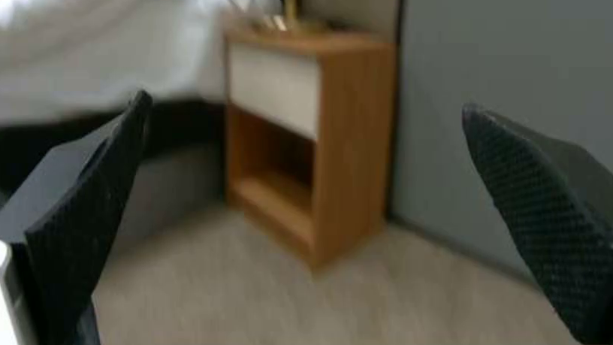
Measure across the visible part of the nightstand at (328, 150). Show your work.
Physical size ≈ 49.2 cm
Endpoints: (227, 149), (389, 151)
Size in the image = √((389 − 227)² + (151 − 149)²) = 162 px
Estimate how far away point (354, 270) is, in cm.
92.6
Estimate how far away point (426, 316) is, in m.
0.805
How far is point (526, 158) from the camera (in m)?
0.091
